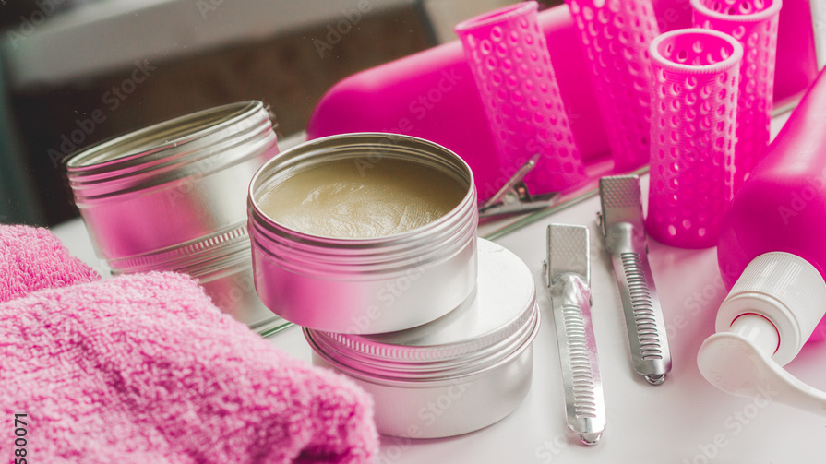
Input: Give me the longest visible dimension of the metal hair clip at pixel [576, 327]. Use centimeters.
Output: About 8.1 cm.
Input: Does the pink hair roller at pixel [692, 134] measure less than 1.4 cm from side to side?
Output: Nope.
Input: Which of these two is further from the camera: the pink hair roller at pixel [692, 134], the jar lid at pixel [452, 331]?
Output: The pink hair roller.
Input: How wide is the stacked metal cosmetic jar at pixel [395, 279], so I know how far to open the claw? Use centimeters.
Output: About 6.9 cm.
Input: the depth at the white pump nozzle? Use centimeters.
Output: About 33.1 cm.
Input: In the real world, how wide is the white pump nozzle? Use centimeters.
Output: About 3.0 cm.
